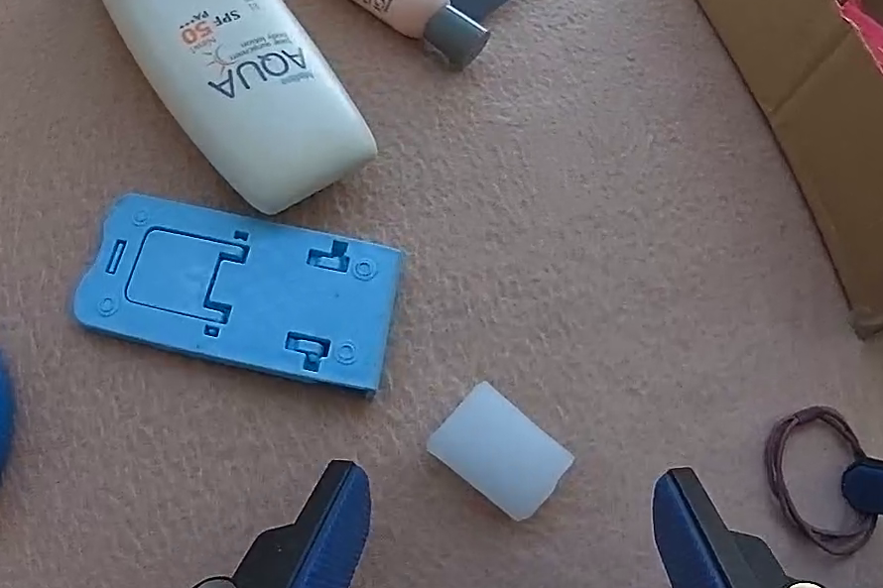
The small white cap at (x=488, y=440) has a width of 2 centimetres.
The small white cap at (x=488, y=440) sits 13 centimetres from the camera.
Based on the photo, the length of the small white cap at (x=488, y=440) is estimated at 3 centimetres.
